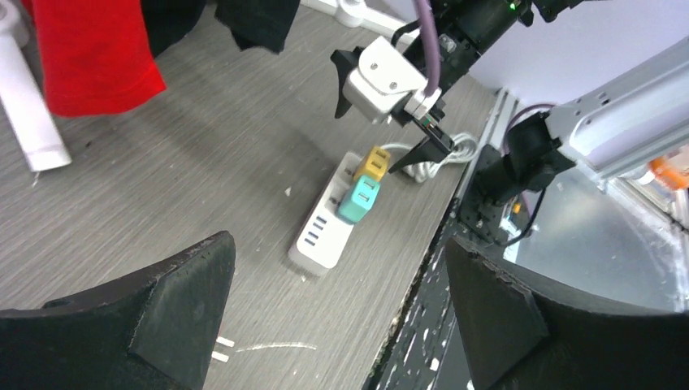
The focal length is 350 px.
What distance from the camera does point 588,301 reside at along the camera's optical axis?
0.239 feet

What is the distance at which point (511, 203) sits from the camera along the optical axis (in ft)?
1.952

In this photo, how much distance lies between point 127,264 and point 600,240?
0.757 metres

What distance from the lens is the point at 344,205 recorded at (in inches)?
14.89

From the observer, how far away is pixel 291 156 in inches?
17.72

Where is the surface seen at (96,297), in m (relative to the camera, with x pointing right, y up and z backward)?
(-0.054, -0.022, -0.076)

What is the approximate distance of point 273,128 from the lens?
18.07 inches

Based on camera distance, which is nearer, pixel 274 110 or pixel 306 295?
pixel 306 295

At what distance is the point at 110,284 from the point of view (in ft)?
0.282

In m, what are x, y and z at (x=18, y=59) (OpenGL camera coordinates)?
(-0.318, 0.135, -0.340)

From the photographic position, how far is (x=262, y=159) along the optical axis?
0.430 m

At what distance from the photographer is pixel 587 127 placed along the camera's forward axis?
1.374ft

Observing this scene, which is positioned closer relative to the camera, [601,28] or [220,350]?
[220,350]

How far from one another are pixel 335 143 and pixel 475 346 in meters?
0.403

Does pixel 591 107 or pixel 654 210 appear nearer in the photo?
pixel 591 107

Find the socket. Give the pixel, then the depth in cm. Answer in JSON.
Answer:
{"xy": [323, 237], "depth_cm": 38.2}

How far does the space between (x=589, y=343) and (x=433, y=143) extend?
0.268 meters

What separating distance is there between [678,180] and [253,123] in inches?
40.14
